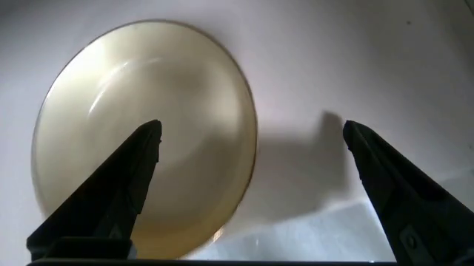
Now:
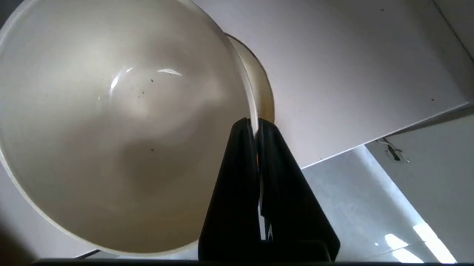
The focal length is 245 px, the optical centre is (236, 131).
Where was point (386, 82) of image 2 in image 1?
[406, 112]
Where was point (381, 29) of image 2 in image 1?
[403, 43]
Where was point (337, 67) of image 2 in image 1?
[343, 86]
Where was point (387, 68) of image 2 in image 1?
[408, 94]
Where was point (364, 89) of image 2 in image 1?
[376, 118]
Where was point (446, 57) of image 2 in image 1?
out of view
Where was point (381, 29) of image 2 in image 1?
[402, 43]
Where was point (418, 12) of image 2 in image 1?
[453, 26]
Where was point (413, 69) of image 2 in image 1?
[442, 98]
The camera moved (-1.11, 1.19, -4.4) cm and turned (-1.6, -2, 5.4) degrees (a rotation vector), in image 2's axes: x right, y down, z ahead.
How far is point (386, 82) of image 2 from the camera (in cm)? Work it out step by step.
In image 1: (406, 112)
Lens distortion: small
Corrected for the turn = (406, 112) rotated by (1.6, 2, -5.4) degrees = (417, 88)
Disparity in x = 417 - 386 = 31 px
Pixels from centre = 417 - 236 = 181 px
Depth = (focal length * move right - pixels from centre * move ahead) / disparity = (245 * (-1.11) - 181 * (-4.4)) / 31 = (-271.95 - (-796.4)) / 31 = 524.45 / 31 = 16.9 cm
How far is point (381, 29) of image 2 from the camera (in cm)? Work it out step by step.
In image 1: (403, 43)
Lens distortion: small
Corrected for the turn = (403, 43) rotated by (1.6, 2, -5.4) degrees = (408, 17)
Disparity in x = 408 - 381 = 27 px
Pixels from centre = 408 - 236 = 172 px
Depth = (focal length * move right - pixels from centre * move ahead) / disparity = (245 * (-1.11) - 172 * (-4.4)) / 27 = (-271.95 - (-756.8)) / 27 = 484.85 / 27 = 18.0 cm
